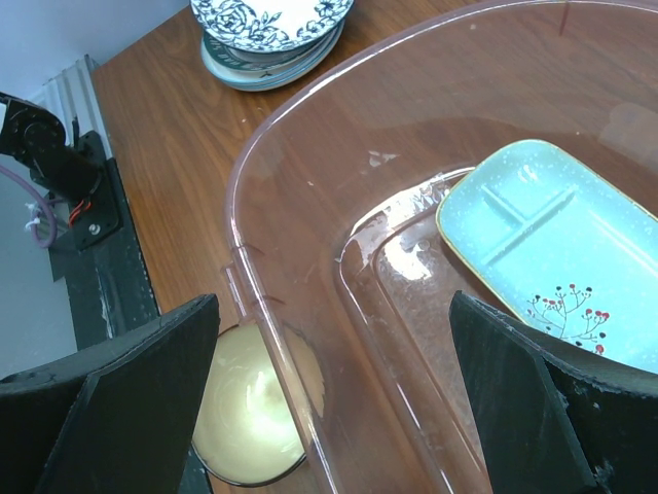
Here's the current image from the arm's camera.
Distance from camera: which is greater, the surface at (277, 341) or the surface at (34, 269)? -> the surface at (34, 269)
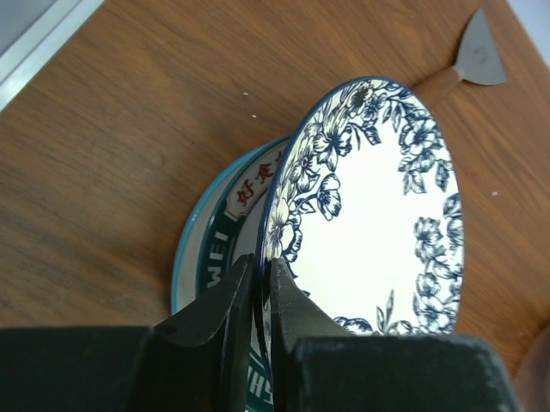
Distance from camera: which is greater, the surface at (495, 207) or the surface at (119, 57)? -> the surface at (495, 207)
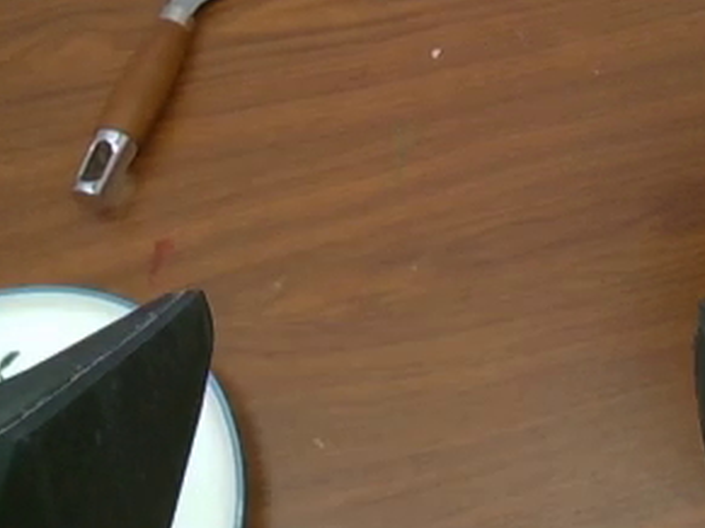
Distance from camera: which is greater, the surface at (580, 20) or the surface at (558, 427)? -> the surface at (580, 20)
